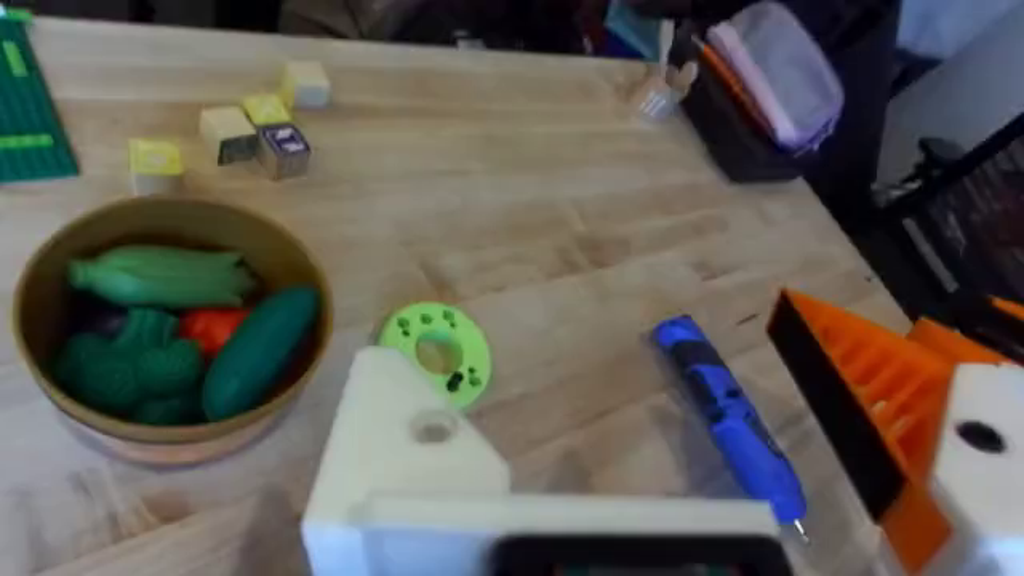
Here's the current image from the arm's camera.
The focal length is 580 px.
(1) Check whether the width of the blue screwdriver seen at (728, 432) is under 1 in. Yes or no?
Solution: No.
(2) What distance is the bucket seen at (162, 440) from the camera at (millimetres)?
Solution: 273 mm, roughly.
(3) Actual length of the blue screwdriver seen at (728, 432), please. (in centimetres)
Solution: I make the blue screwdriver seen at (728, 432) about 23.5 cm.
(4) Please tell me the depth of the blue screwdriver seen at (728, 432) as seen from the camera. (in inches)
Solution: The blue screwdriver seen at (728, 432) sits about 20.3 in away.
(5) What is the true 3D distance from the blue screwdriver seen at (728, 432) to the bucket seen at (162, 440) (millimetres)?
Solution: Best guess: 436 mm.
